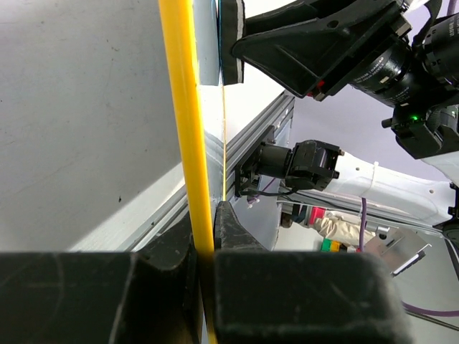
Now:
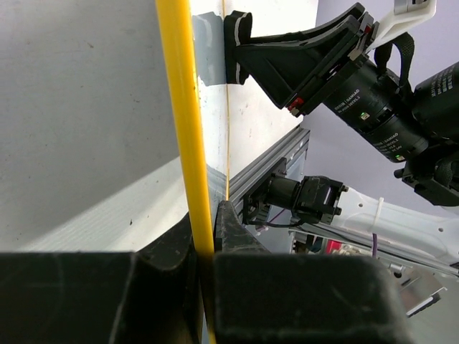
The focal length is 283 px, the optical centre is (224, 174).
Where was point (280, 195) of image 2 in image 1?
[271, 164]
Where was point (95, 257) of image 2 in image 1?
on the gripper
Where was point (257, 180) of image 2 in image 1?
[248, 150]
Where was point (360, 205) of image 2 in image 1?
[357, 168]
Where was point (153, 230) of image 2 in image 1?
[145, 206]
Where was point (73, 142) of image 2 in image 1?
[40, 98]
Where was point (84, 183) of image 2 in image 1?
[60, 152]
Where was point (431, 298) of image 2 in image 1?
[417, 255]
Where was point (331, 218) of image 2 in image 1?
[327, 183]
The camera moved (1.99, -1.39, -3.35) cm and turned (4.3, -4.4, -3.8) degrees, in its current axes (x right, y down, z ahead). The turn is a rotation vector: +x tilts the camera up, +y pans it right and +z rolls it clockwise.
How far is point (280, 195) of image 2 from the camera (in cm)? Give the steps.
Match in image 1: (271, 164)
Lens distortion: small
With the camera's turn undone = (271, 164) rotated by (-4.3, 4.4, 3.8) degrees = (294, 189)
Shift in x = 294 - 280 = 14 px
Pixels from centre = 294 - 224 = 70 px
Depth = (focal length × move right - pixels from centre × move ahead) / shift = (283 × 1.99 - 70 × (-3.35)) / 14 = (563.17 - (-234.5)) / 14 = 797.67 / 14 = 57.0 cm
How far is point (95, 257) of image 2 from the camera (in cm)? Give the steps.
Match in image 1: it moves with the camera, so can't triangulate
Estimated depth ≈ 3.4 cm
